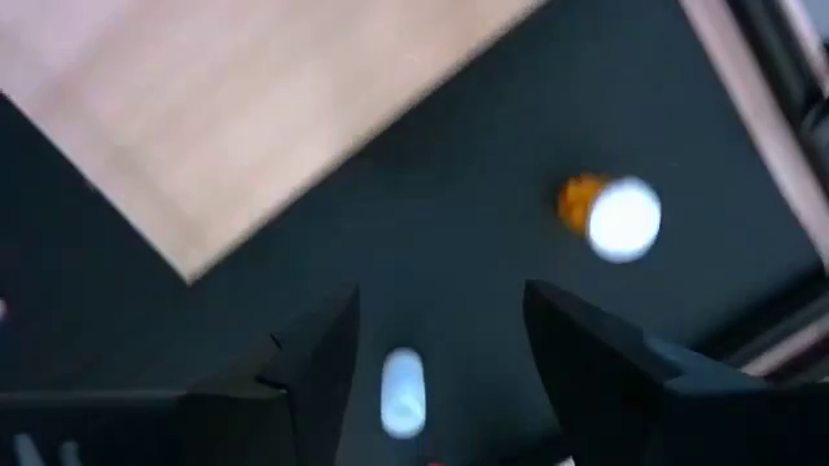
Suppose the white bottle at (403, 387) and the orange bottle at (609, 215) swapped positions. From the camera's view, which side of the white bottle at (403, 387) would the orange bottle at (609, 215) sit on, left or right?
A) left
B) right
Answer: A) left
If this photo were printed on clear film and viewed from the front, would the orange bottle at (609, 215) be on the right or left of the white bottle at (403, 387)?
A) right
B) left
Answer: A) right
Cropping slivers off the image's lower edge, which object is lost sooner, the white bottle at (403, 387) or the orange bottle at (609, 215)?
A) the white bottle
B) the orange bottle
Answer: A) the white bottle
